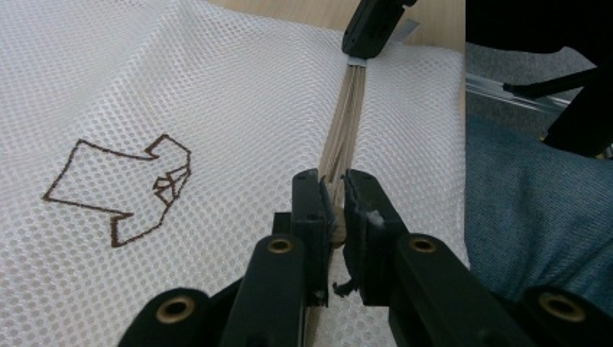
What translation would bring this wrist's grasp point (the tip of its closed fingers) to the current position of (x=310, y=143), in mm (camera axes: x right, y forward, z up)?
(-7, 71, 25)

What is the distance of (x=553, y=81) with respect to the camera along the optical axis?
4.223 ft

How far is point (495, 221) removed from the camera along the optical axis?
0.238 meters

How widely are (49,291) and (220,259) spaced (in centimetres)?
7.0

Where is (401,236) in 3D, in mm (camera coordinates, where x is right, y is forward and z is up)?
(22, 74, -15)

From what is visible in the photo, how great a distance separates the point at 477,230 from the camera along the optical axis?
0.788 ft

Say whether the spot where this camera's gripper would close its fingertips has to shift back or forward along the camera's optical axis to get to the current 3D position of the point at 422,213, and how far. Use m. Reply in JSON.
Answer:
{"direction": "forward", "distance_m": 0.055}

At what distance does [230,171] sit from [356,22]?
127 mm

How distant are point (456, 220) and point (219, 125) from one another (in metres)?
0.144

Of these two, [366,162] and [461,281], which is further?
[366,162]

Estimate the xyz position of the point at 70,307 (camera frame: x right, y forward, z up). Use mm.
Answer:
(-98, 129, -55)

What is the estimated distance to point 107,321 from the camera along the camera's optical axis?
0.128m

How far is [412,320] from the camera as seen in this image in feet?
0.211

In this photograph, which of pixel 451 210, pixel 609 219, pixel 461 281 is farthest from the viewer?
pixel 609 219

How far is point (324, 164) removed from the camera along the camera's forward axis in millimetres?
177

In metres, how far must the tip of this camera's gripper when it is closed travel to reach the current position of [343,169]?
0.063

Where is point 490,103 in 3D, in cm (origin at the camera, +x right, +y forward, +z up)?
(76.9, 130.2, 29.4)

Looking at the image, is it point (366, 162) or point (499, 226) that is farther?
point (499, 226)

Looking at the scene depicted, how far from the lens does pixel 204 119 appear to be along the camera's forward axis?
0.604 feet

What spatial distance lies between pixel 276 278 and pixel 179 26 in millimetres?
213

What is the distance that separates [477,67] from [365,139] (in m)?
1.521

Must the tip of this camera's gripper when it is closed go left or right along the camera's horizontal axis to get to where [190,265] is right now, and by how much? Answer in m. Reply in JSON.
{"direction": "left", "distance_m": 0.063}

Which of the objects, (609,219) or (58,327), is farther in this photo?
(609,219)

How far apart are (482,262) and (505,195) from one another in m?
0.054

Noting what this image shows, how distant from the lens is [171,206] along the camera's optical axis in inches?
6.12

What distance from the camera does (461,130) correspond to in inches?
7.92

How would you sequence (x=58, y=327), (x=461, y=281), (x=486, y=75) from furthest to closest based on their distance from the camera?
(x=486, y=75)
(x=58, y=327)
(x=461, y=281)
